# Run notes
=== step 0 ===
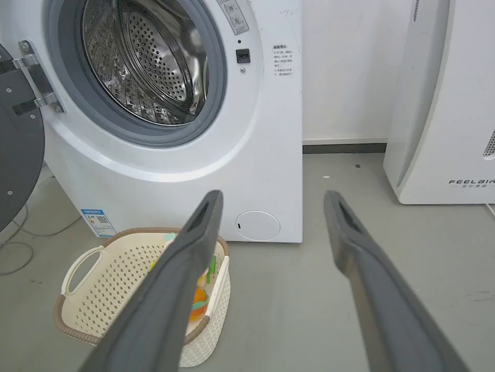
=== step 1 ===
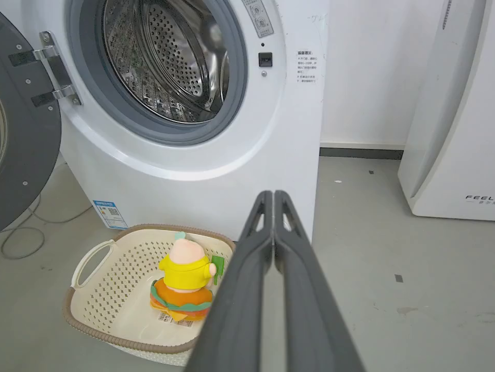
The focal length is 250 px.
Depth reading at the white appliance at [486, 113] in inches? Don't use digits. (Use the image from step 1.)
nineteen inches
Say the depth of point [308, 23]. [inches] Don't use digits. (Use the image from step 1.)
fourteen inches
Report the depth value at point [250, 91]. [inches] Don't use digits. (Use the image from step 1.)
eighteen inches
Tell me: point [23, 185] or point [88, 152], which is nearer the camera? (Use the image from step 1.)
point [23, 185]
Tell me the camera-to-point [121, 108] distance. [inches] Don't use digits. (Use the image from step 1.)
twenty-two inches
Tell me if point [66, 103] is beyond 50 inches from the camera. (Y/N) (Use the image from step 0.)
N
